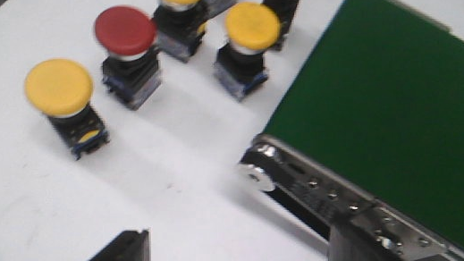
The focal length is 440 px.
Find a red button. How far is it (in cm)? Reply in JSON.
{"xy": [124, 29], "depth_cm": 28.1}
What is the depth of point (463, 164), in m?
0.285
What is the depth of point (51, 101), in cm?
25.4
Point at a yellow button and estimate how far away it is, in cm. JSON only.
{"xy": [58, 86], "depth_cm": 25.8}
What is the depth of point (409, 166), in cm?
27.8
